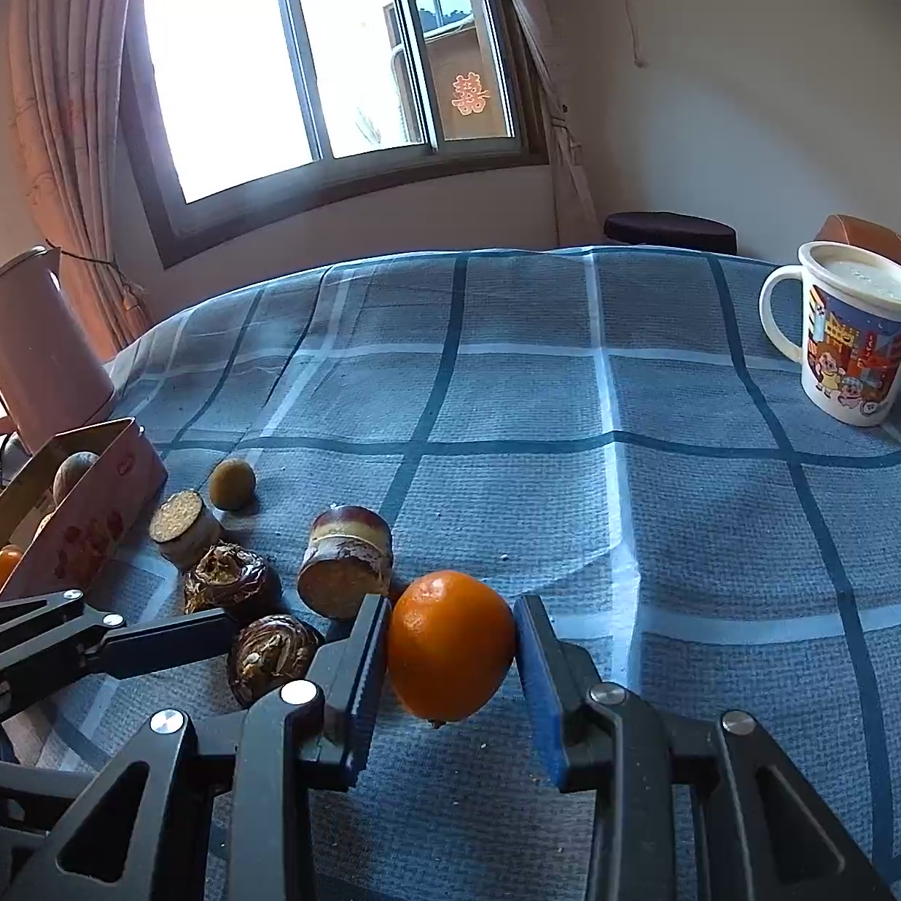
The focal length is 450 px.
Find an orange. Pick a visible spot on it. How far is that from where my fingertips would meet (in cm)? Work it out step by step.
Where the fingertips would meet: pixel (452, 614), depth ≈ 12.9 cm
Orange: pixel (453, 632), depth ≈ 10.3 cm
Forward = object depth − fingertip depth = 10.3 − 12.9 = -2.6 cm
Right of the fingertips ≈ 0.0 cm
Down from the fingertips ≈ -0.3 cm
Total distance = √(forward² + right² + down²) = √((-2.6)² + 0.0² + (-0.3)²) = 2.6 cm
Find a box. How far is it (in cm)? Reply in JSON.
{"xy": [84, 530], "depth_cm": 19.9}
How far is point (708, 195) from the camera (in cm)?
156.0
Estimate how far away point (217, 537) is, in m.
0.20
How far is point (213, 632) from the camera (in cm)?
13.8
